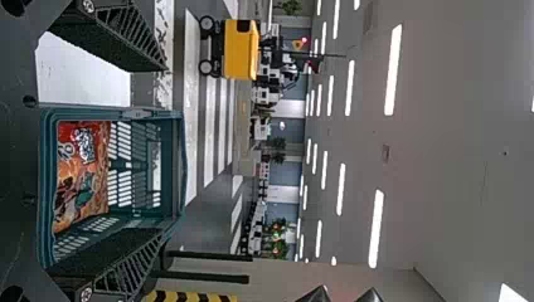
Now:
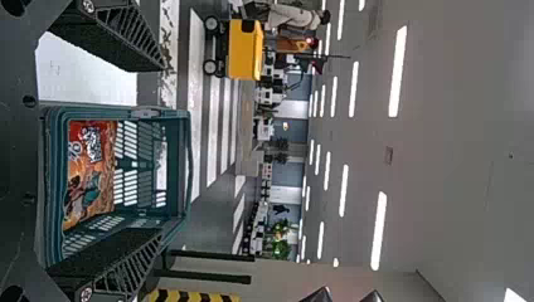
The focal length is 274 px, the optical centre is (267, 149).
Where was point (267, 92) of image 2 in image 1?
[264, 92]
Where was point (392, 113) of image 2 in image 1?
[388, 111]
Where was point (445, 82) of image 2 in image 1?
[440, 80]
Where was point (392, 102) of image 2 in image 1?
[388, 100]
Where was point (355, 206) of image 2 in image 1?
[353, 205]
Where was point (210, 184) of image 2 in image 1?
[208, 184]
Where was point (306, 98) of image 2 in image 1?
[303, 97]
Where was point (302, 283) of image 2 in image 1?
[300, 282]
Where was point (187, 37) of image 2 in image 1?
[182, 37]
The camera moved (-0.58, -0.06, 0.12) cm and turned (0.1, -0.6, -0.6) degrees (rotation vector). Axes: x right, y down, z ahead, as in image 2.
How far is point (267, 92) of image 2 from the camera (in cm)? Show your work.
In image 1: (264, 92)
Lens distortion: small
Without the rotation = (264, 92) rotated by (-0.1, 0.6, 0.6) degrees = (267, 92)
Disparity in x = 267 - 267 = 0 px, too small to triangulate
Depth ~ 906.6 cm
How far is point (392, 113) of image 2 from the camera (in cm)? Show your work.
In image 1: (388, 111)
Lens distortion: small
Without the rotation = (388, 111) rotated by (-0.1, 0.6, 0.6) degrees = (392, 113)
Disparity in x = 392 - 392 = 0 px, too small to triangulate
Depth ~ 398.2 cm
